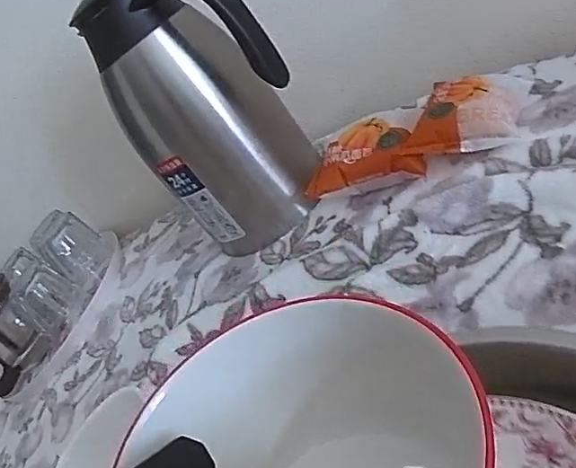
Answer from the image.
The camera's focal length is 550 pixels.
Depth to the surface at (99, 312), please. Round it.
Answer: 0.65 m
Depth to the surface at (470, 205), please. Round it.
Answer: 0.35 m
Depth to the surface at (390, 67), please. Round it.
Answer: 0.55 m
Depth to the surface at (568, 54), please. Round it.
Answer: 0.44 m
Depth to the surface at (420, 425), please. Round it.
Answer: 0.15 m
